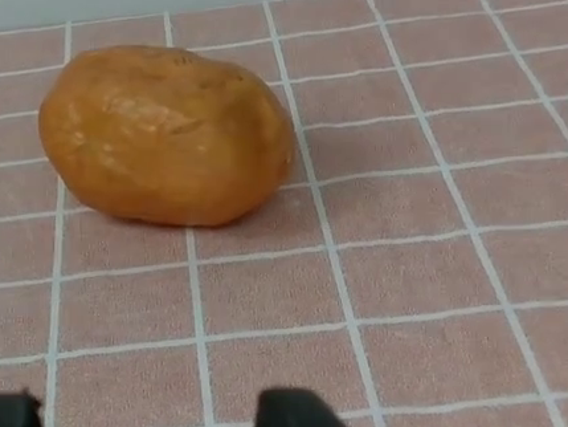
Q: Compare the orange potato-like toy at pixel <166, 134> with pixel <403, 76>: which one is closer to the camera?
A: the orange potato-like toy at pixel <166, 134>
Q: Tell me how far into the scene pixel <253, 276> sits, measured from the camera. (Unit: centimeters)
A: 41.3 cm
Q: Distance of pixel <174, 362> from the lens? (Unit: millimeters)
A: 381 mm
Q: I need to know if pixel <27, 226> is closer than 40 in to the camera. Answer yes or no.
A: yes
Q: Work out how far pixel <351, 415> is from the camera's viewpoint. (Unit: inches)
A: 14.0 in
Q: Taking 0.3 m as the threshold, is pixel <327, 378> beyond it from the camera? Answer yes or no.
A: yes
